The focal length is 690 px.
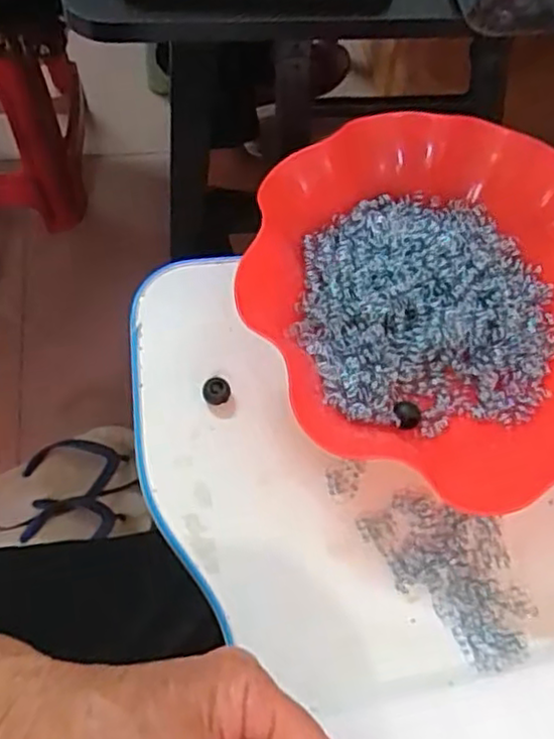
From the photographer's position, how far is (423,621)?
0.370 meters

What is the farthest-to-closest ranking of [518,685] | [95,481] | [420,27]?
[95,481], [420,27], [518,685]

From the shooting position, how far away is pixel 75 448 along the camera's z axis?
989 millimetres

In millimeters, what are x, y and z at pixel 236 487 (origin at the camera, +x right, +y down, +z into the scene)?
(-23, 62, 381)

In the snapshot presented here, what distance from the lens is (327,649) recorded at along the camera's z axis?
355mm

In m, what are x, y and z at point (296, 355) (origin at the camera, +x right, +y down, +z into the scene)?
(0.009, -0.009, 0.368)

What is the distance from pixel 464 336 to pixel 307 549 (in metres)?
0.151

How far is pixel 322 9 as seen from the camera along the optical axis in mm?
393

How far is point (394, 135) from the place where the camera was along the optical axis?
1.383 ft

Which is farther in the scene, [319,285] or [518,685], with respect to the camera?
[319,285]

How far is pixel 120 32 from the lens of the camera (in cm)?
37.4

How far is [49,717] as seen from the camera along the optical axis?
0.265 m

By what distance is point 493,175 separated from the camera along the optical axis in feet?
1.428

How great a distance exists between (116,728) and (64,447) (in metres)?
0.770

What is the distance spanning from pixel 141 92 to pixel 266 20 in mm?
987

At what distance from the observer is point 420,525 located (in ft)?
1.261

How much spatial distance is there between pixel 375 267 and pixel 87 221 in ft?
3.030

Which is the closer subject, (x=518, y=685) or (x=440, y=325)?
(x=518, y=685)

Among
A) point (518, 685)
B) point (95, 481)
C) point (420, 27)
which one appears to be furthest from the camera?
point (95, 481)

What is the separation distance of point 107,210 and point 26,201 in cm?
16.2

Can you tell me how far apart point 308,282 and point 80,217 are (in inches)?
36.38

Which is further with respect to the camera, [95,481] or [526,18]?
[95,481]

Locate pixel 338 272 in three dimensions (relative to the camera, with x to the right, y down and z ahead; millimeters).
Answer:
(35, -59, 406)
